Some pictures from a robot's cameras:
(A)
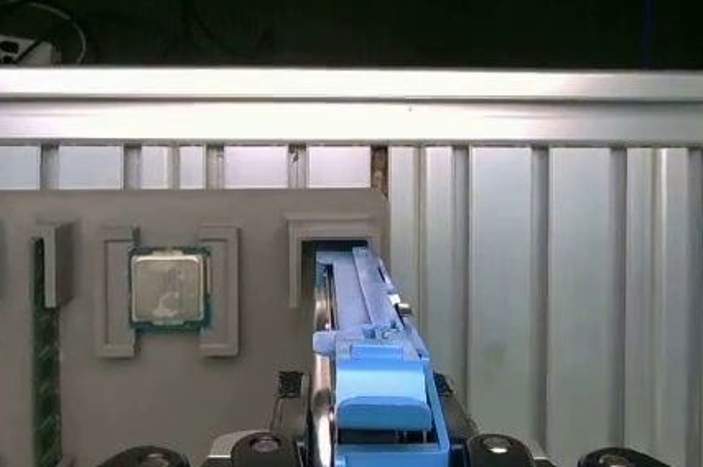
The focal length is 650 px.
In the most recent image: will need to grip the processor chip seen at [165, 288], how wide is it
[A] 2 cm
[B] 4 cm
B
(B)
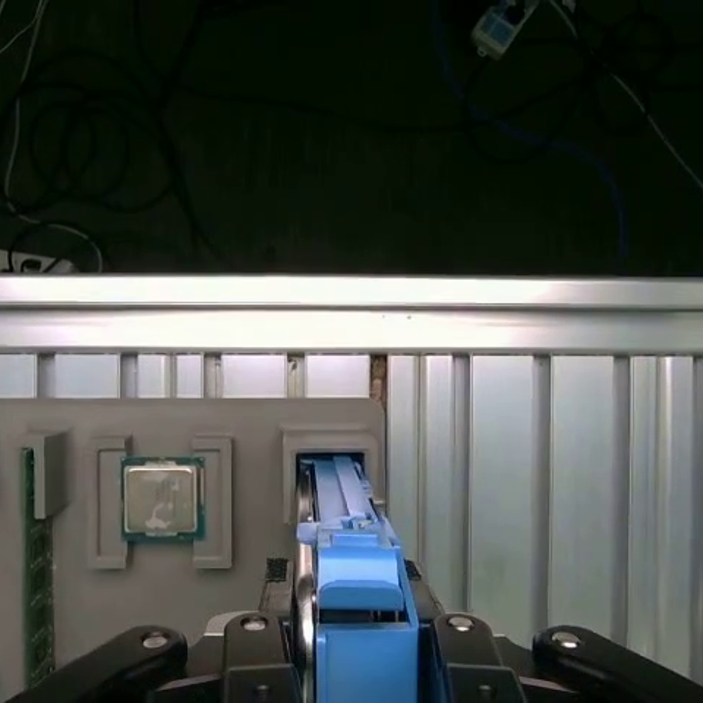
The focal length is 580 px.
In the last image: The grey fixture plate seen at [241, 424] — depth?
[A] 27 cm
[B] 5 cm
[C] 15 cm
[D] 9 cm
A
